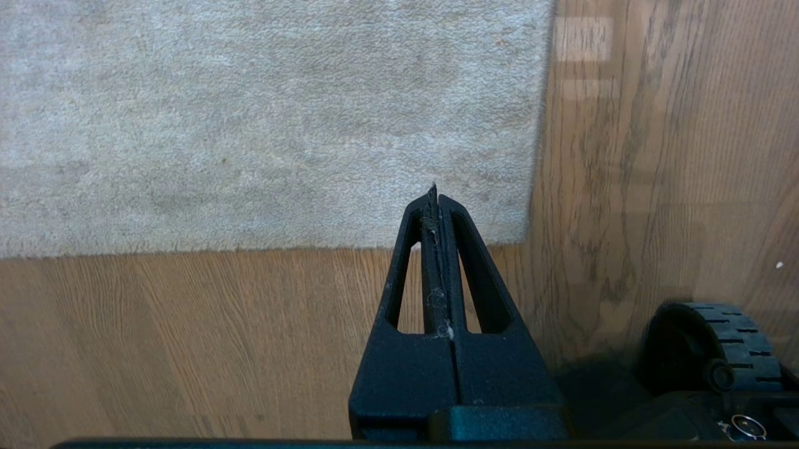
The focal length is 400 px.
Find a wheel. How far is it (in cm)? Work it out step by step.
Position in the image: (705, 337)
Opposite edges: (641, 349), (771, 346)
Apparent span = √((771 − 641)² + (349 − 346)²) = 130 px
Physical span ≈ 14.8 cm
Depth = focal length × physical span ÷ apparent span = 400 × 14.8 ÷ 130 = 45.5 cm
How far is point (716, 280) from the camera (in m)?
0.501
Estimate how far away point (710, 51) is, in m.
0.397
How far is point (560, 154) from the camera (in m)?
0.445
